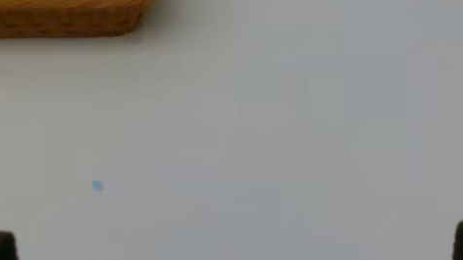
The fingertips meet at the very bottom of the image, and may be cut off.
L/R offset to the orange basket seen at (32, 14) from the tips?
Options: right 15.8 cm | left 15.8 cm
left 15.8 cm
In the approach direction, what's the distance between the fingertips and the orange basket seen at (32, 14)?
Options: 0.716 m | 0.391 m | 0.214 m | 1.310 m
0.391 m
